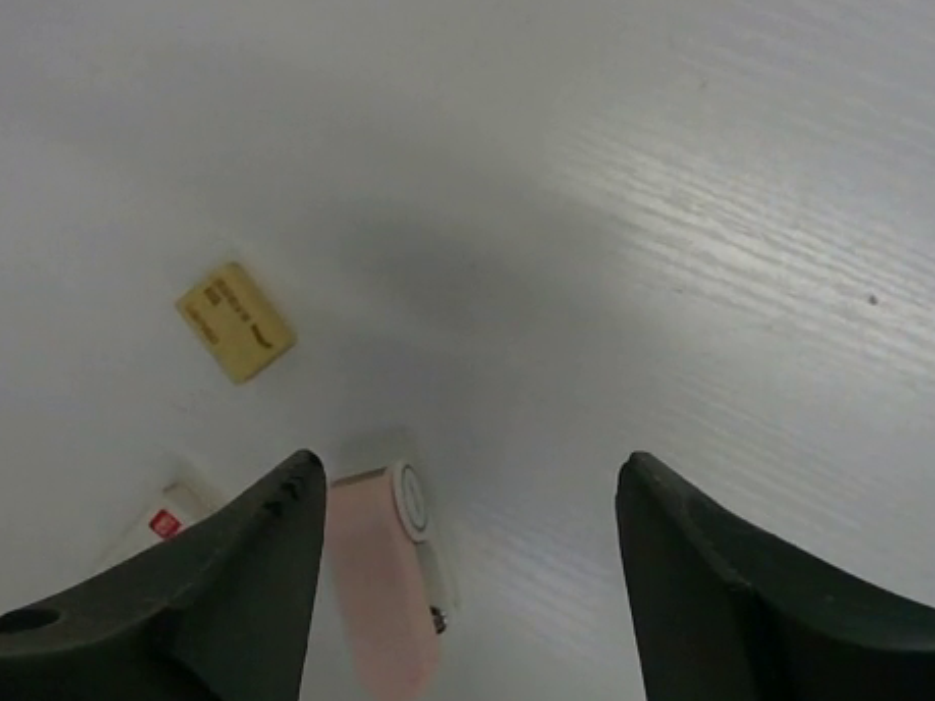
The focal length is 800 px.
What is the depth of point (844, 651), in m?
0.057
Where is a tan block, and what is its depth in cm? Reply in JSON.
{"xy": [237, 322], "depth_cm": 24.3}
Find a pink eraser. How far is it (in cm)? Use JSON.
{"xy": [383, 594], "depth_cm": 22.2}
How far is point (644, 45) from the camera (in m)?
0.228
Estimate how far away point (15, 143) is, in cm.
25.5
